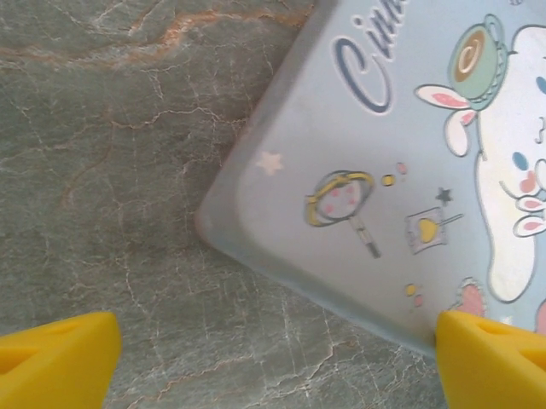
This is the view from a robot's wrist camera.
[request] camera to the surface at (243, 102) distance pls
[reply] 16.1 centimeters
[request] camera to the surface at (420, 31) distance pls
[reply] 11.6 centimeters
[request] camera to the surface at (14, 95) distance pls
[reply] 12.6 centimeters
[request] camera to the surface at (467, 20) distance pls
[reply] 12.3 centimeters
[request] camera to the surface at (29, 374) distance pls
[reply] 6.2 centimeters
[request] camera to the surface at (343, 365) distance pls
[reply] 16.5 centimeters
